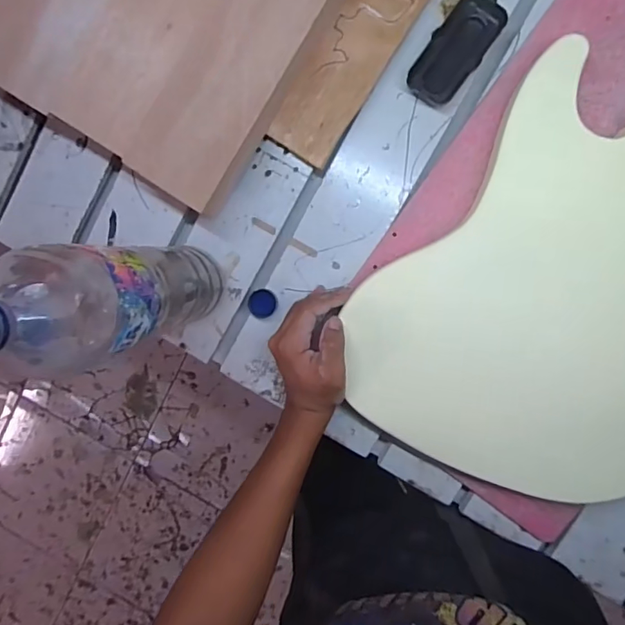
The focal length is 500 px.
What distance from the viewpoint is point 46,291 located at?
0.29 m

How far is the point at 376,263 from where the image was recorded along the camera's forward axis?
530mm

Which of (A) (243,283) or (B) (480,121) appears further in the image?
(A) (243,283)

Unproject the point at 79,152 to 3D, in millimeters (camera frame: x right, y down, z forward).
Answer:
(-265, -182, 565)

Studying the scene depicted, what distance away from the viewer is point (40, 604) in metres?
1.56

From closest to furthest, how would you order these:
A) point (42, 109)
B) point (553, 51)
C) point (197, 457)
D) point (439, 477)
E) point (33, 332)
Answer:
point (33, 332) → point (553, 51) → point (42, 109) → point (439, 477) → point (197, 457)

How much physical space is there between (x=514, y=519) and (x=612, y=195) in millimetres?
345

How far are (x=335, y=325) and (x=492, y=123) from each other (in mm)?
258

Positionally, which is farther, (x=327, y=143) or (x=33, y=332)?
(x=327, y=143)

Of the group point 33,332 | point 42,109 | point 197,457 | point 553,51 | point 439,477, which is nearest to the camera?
point 33,332

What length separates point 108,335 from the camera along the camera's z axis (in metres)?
0.33

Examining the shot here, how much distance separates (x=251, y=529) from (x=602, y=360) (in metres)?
0.36

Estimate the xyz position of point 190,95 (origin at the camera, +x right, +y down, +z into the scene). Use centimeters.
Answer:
(-11.7, -20.9, 47.0)

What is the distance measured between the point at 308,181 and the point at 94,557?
1.44 meters

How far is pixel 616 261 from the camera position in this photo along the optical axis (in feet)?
1.53

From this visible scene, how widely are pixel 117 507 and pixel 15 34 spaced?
1337 mm

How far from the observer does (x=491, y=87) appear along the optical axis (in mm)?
497

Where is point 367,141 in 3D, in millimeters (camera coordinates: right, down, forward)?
(59, -183, 523)

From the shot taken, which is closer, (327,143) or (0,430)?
(327,143)

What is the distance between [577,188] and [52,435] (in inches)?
60.40

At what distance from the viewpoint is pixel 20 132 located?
1.871 ft

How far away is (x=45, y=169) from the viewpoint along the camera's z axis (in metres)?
0.57

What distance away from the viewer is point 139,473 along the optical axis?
1.47 metres
